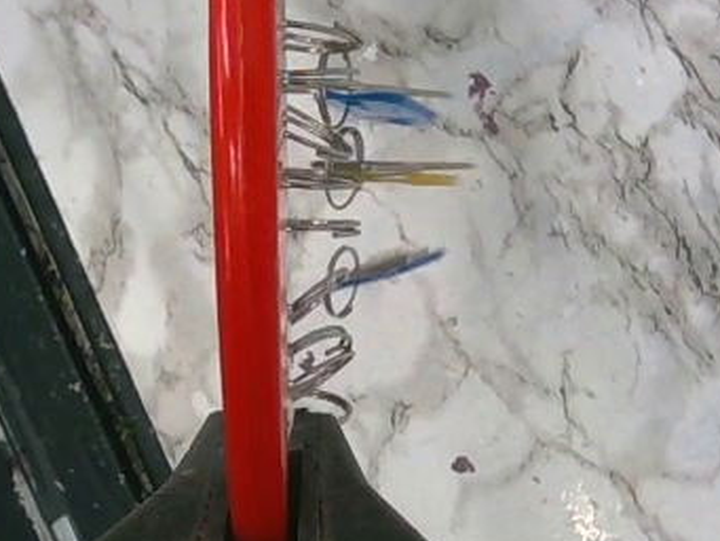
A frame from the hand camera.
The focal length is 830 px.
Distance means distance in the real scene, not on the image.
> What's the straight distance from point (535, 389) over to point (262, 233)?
About 26.1 centimeters, straight-line.
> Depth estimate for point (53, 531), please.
I'd estimate 43.0 centimeters.
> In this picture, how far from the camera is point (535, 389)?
Somewhere near 32.8 centimeters.
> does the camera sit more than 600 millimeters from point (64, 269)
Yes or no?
no
